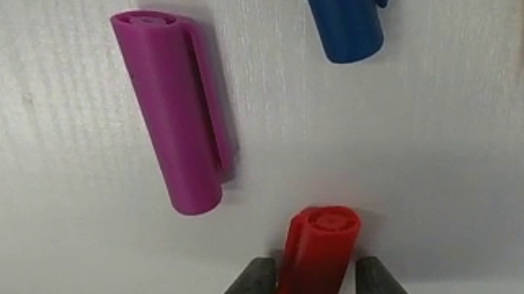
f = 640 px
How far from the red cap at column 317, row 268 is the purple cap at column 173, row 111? 4.5 cm
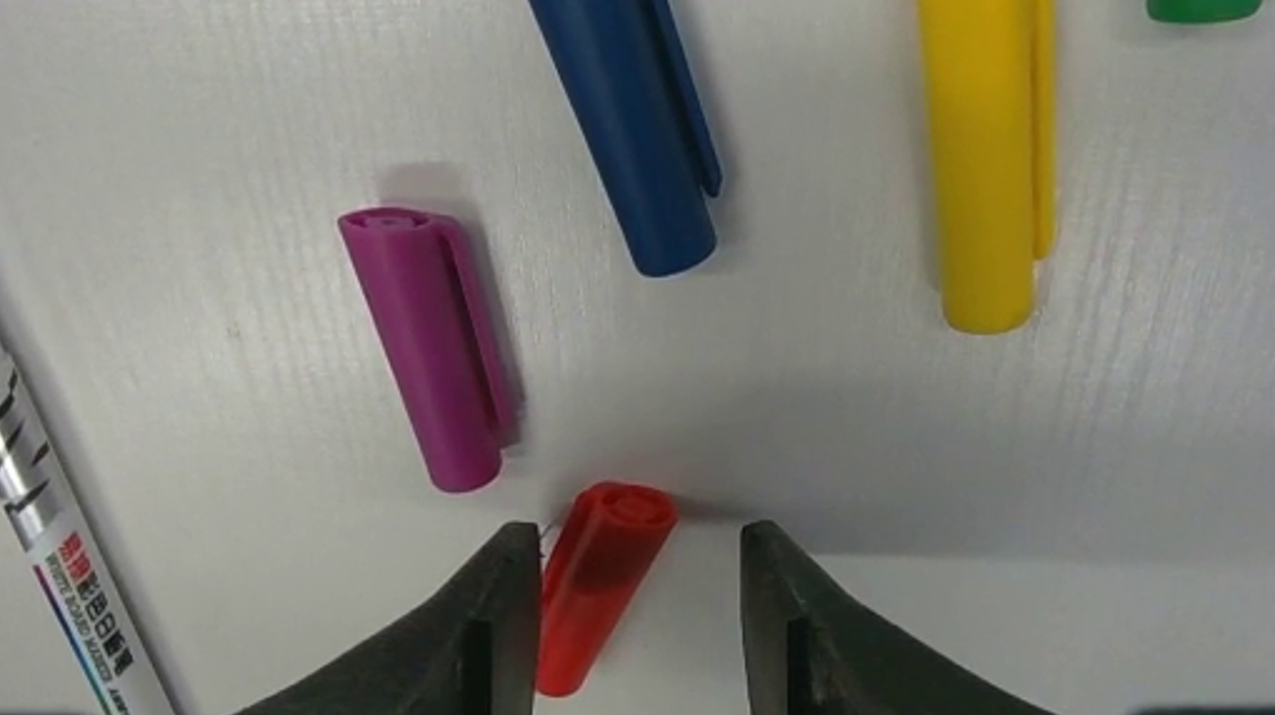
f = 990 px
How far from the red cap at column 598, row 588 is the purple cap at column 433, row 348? 4.6 cm
